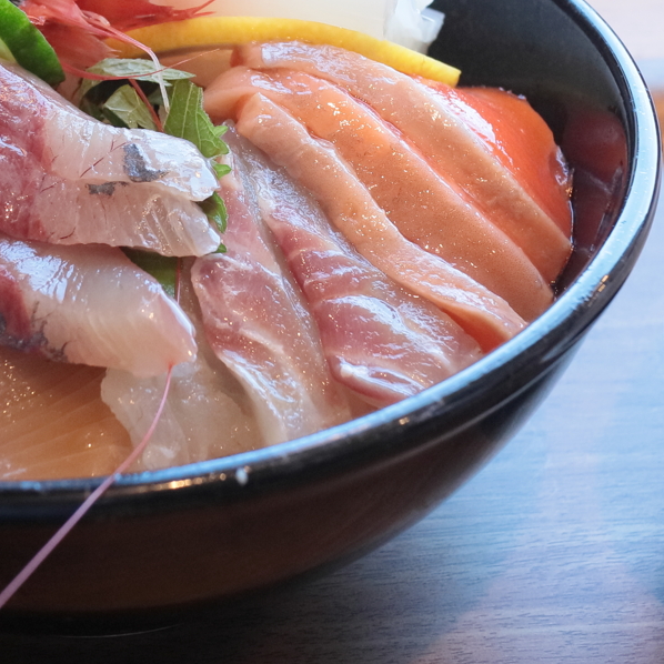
### Looking at this photo, what's the depth of the lemon slice at <283, 32>? I need it in centimetres. Roughly is fine. Say it as you would aloud.
twenty-seven centimetres

### Distance of pixel <395, 275> from the lens? I need it in centimetres. Roughly is fine. Say it as you would aloud.
twenty-four centimetres

### If you stretched a string from pixel <6, 133> straight to the lemon slice at <283, 32>, how long would it be? I need it in centimetres. Roughly is fine. Say it as you would aloud.
six centimetres

### Tell me the distance between pixel <307, 87> and pixel <374, 242>. I need it in centimetres. Roughly is fine. Say it as you would aloud.
three centimetres

### What's the distance to pixel <374, 242> from the camera position? I need it in centimetres. Roughly is fine. Say it as you would aloud.
twenty-four centimetres

### how far away is pixel <6, 133> from the camera in this shot
I need it in centimetres. Roughly is fine. Say it as you would aloud.
twenty-three centimetres

### distance from camera to pixel <307, 87>? I need it in centimetres. Roughly is fine. Say it as you would aloud.
twenty-five centimetres

